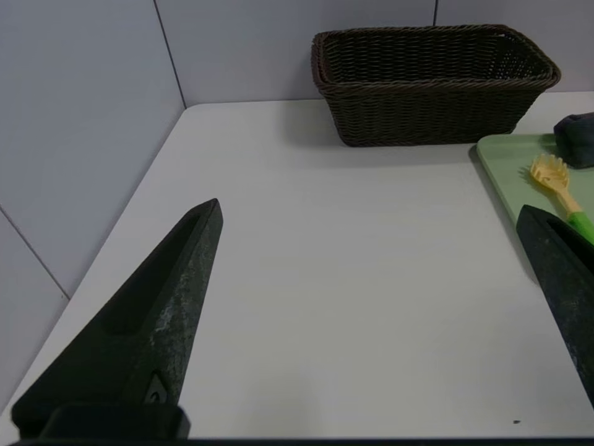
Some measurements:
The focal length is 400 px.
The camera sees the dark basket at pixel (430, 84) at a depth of 44 cm.
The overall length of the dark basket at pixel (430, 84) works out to 27 cm.
